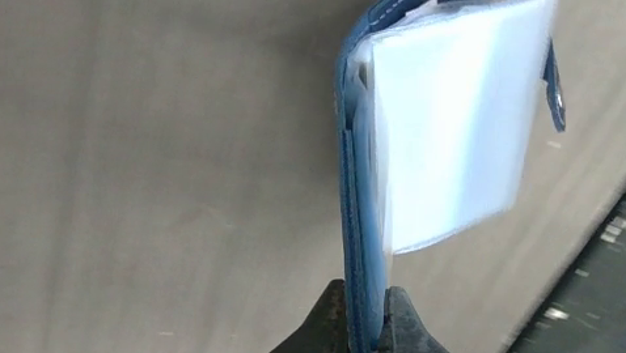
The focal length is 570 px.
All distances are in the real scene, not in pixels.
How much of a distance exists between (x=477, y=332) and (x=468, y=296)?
0.030m

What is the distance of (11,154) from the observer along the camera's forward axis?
0.696ft

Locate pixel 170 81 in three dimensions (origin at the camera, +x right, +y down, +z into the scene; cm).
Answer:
(-4.8, -3.2, 20.5)

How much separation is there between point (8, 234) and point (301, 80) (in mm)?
128

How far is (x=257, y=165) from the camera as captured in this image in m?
0.225

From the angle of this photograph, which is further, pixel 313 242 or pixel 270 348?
pixel 270 348

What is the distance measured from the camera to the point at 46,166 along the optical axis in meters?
0.216

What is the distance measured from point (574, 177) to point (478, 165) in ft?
0.265

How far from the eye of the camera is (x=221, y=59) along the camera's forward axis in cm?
20.3

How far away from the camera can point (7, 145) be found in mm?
211

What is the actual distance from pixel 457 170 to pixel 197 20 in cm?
10.0

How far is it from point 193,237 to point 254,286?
0.038 meters

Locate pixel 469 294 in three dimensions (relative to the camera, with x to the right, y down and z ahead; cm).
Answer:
(7.9, 6.0, 27.6)

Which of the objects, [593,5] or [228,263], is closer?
[593,5]

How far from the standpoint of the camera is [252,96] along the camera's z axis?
21.1cm

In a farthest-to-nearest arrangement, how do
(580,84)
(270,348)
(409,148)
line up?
(270,348) > (580,84) > (409,148)

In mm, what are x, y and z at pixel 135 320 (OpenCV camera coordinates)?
(-79, 65, 258)

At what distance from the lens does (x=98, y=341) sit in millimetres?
262

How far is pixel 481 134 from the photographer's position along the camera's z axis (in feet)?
0.600

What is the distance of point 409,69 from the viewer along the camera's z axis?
0.513 ft

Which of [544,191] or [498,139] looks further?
[544,191]

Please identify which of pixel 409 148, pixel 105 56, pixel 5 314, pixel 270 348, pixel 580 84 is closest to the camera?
pixel 409 148

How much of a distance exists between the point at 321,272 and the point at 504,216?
88mm
